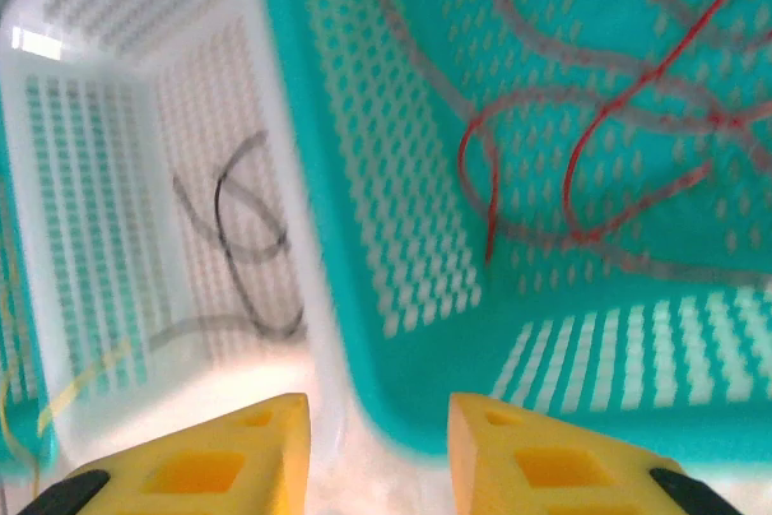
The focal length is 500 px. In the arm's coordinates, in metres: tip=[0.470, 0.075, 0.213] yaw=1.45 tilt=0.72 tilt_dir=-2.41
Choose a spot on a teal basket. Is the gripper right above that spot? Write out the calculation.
Teal basket: pixel (665, 366)
Spot straight below the gripper: (588, 296)
Error right in the image ≈ 0.038 m
Error up in the image ≈ -0.017 m
Image right, in the arm's axes = (cos(yaw), sin(yaw)) = (cos(1.45), sin(1.45)) = (0.121, 0.993)
Image up, in the arm's axes = (-sin(yaw), cos(yaw)) = (-0.993, 0.121)
Move = error right × image right + error up × image up = 0.038 × (0.121, 0.993) + (-0.017) × (-0.993, 0.121) = (0.021, 0.036) m
Goal = tip + move = (0.470, 0.075) + (0.021, 0.036) = (0.491, 0.111) m
Distance to move = √(0.021² + 0.036²) = 0.042 m
Lined up (within 0.02 m)? 0.042 ≥ 0.02, so no
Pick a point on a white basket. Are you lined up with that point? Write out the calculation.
White basket: pixel (139, 70)
Spot straight below the gripper: (588, 296)
Error right in the image ≈ -0.361 m
Error up in the image ≈ 0.174 m
Image right, in the arm's axes = (cos(yaw), sin(yaw)) = (cos(1.45), sin(1.45)) = (0.121, 0.993)
Image up, in the arm's axes = (-sin(yaw), cos(yaw)) = (-0.993, 0.121)
Move = error right × image right + error up × image up = -0.361 × (0.121, 0.993) + 0.174 × (-0.993, 0.121) = (-0.216, -0.337) m
Goal = tip + move = (0.470, 0.075) + (-0.216, -0.337) = (0.254, -0.262) m
Distance to move = √((-0.216)² + (-0.337)²) = 0.400 m
Lined up (within 0.02 m)? 0.400 ≥ 0.02, so no
